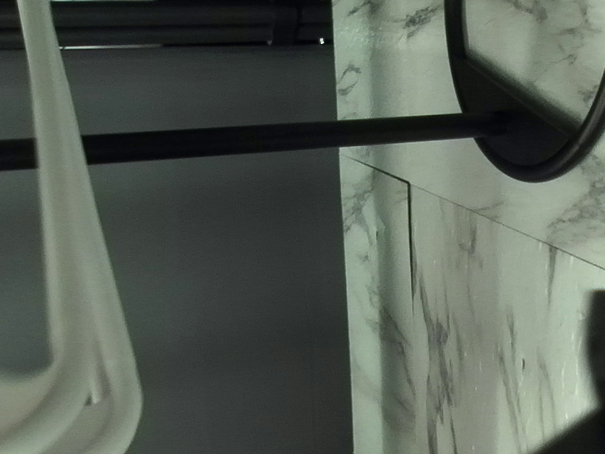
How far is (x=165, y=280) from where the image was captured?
76.2 centimetres

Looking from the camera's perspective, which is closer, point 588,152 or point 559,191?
point 588,152

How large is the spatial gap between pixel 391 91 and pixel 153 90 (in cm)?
28.0

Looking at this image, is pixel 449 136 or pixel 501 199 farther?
pixel 501 199

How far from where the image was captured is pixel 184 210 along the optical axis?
2.479 ft

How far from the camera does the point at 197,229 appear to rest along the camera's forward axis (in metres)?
0.761

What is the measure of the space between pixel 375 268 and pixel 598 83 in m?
0.321

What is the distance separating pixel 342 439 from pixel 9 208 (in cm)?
38.0

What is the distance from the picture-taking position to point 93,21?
699 millimetres

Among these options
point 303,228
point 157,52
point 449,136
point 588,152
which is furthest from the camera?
point 303,228

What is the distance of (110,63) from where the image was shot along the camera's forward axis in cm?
72.4

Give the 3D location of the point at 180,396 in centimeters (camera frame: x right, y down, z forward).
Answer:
(-11.4, 16.3, 78.2)

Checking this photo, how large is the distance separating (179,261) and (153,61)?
176 millimetres

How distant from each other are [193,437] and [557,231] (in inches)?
21.34

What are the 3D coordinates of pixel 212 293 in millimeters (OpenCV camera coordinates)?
(-82, 64, 773)

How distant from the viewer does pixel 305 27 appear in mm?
743

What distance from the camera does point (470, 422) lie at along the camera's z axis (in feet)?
1.490

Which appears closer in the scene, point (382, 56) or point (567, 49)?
point (567, 49)

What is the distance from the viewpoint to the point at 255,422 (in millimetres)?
802

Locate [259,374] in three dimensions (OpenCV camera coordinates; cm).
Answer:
(-4.2, 14.5, 79.5)

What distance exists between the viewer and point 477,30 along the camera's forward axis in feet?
1.303

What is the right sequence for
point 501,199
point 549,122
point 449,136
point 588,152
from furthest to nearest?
point 501,199 > point 449,136 > point 549,122 > point 588,152

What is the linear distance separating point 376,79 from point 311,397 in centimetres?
37.9
